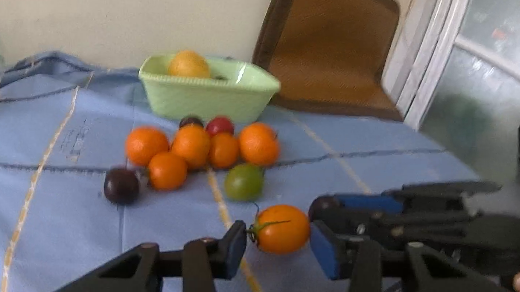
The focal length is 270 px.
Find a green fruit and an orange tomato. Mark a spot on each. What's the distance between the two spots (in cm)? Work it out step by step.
Green fruit: pixel (243, 182), depth ~ 20.3 cm
Orange tomato: pixel (283, 231), depth ~ 14.6 cm
Gap across the image ~ 3.7 cm
Depth gap = 20.3 - 14.6 = 5.7 cm
Straight-line distance = sqrt(gap across the image**2 + depth gap**2) = sqrt(3.7**2 + 5.7**2) = 6.8 cm
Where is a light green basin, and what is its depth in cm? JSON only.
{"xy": [206, 96], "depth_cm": 28.7}
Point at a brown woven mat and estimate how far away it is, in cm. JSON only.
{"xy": [330, 34], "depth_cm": 51.5}
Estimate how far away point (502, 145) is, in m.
0.48
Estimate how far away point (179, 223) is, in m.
0.18
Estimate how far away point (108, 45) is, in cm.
34.4
